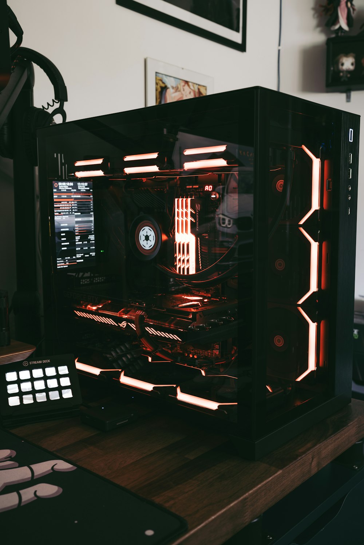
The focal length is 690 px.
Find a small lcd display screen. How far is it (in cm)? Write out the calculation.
Pixel: (74, 224)
Opposite edges: (71, 181), (76, 267)
Size in the image = √((76 - 71)² + (267 - 181)²) = 86 px
Physical size ≈ 13.6 cm
Depth = focal length × physical size / size in the image = 690 × 13.6 / 86 = 109.1 cm
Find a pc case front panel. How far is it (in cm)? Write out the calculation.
Pixel: (302, 263)
Opposite edges: (291, 435), (305, 103)
Size in the image = √((305 - 291)² + (435 - 103)²) = 332 px
Physical size ≈ 45.1 cm
Depth = focal length × physical size / size in the image = 690 × 45.1 / 332 = 93.7 cm
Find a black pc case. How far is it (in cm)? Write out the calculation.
Pixel: (207, 256)
Opposite edges: (117, 114), (313, 422)
Size in the image = √((313 - 117)² + (422 - 114)²) = 365 px
Physical size ≈ 50.3 cm
Depth = focal length × physical size / size in the image = 690 × 50.3 / 365 = 95.1 cm
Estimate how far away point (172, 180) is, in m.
0.95
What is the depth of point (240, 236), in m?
0.85
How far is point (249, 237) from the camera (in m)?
0.83
